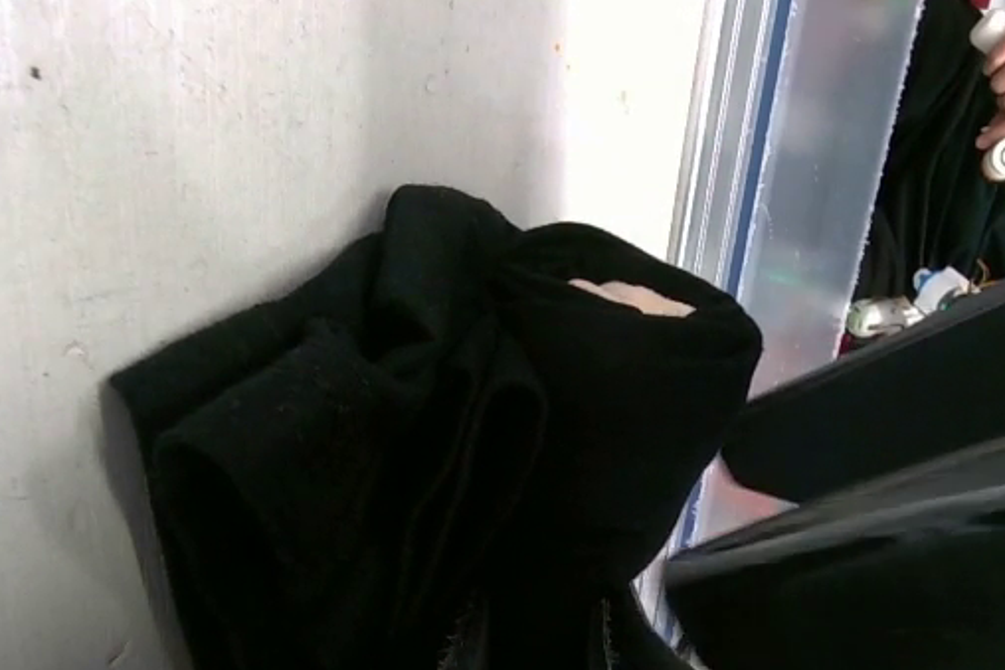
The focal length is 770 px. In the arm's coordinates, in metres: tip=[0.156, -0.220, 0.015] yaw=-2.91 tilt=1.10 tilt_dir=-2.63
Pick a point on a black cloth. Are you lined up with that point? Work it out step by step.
Black cloth: pixel (436, 431)
Spot straight below the gripper: (477, 543)
Offset right in the picture ~ -0.033 m
Offset up in the picture ~ 0.052 m
Picture right, in the arm's axes = (cos(yaw), sin(yaw)) = (cos(-2.91), sin(-2.91)) = (-0.973, -0.230)
Picture up, in the arm's axes = (-sin(yaw), cos(yaw)) = (0.230, -0.973)
Move = offset right * picture right + offset up * picture up = -0.033 * (-0.973, -0.230) + 0.052 * (0.230, -0.973) = (0.044, -0.043) m
Target = tip + move = (0.156, -0.220) + (0.044, -0.043) = (0.200, -0.263) m
Length of the move = sqrt(0.044**2 + (-0.043)**2) = 0.062 m
Lined up (within 0.02 m)? 0.062 >= 0.02, so no
